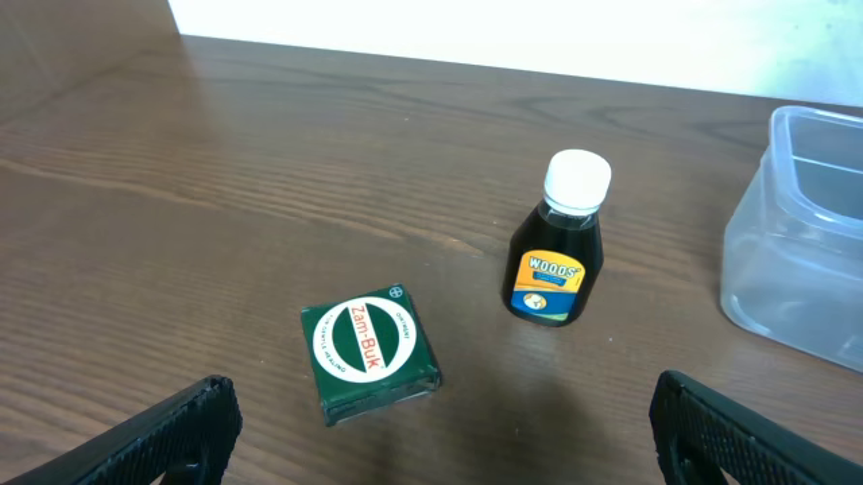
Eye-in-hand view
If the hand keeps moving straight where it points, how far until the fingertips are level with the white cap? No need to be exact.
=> About 0.14 m
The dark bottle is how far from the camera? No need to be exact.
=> About 0.24 m
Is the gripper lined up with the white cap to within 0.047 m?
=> Nope
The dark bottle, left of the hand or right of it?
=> Right
